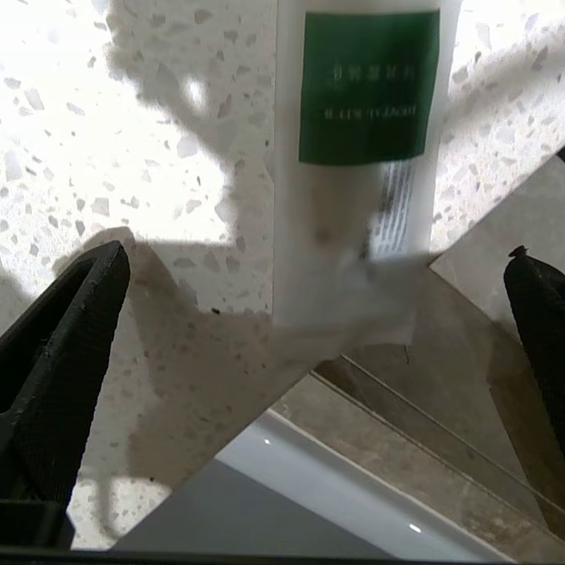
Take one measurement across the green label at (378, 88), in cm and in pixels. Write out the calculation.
True span ≈ 2.6 cm
Edge pixels: (302, 86), (433, 90)
Apparent span = √((433 - 302)² + (90 - 86)²) = 131 px
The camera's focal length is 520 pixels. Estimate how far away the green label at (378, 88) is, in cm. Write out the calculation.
Depth = focal length × true span / apparent span = 520 × 2.6 / 131 = 10.3 cm
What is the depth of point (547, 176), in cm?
104.8
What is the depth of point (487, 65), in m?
0.11
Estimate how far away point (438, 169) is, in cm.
12.2
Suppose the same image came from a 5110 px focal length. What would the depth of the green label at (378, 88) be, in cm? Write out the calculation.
Depth = focal length × true span / apparent span = 5110 × 2.6 / 131 = 101.4 cm
